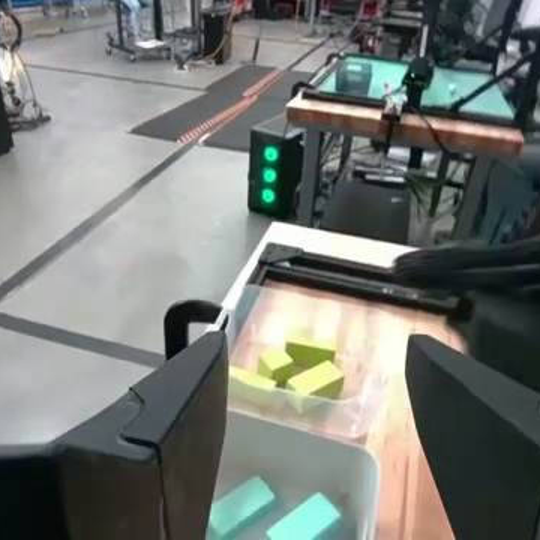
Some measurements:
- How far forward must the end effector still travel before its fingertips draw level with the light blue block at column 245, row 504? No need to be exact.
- 0.24 metres
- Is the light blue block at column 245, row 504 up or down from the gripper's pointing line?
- Down
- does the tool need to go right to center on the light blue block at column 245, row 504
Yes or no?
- No
